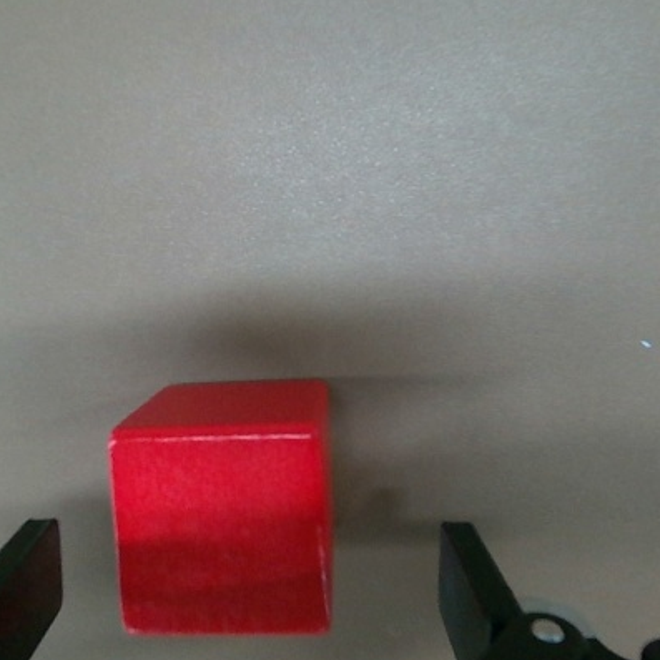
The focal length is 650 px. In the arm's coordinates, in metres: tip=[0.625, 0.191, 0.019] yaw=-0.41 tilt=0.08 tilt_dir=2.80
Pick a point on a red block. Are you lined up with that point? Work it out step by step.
Red block: pixel (223, 506)
Going straight down, the gripper lands at: (252, 536)
Offset right in the picture ≈ -0.002 m
Offset up in the picture ≈ 0.021 m
Picture right, in the arm's axes = (cos(yaw), sin(yaw)) = (cos(-0.41), sin(-0.41)) = (0.917, -0.399)
Picture up, in the arm's axes = (-sin(yaw), cos(yaw)) = (0.399, 0.917)
Move = offset right · picture right + offset up · picture up = -0.002 · (0.917, -0.399) + 0.021 · (0.399, 0.917) = (0.007, 0.020) m
New position = tip + move = (0.625, 0.191) + (0.007, 0.020) = (0.632, 0.211) m
Length of the move = √(0.007² + 0.020²) = 0.021 m
Lined up (within 0.02 m)? 0.021 ≥ 0.02, so no
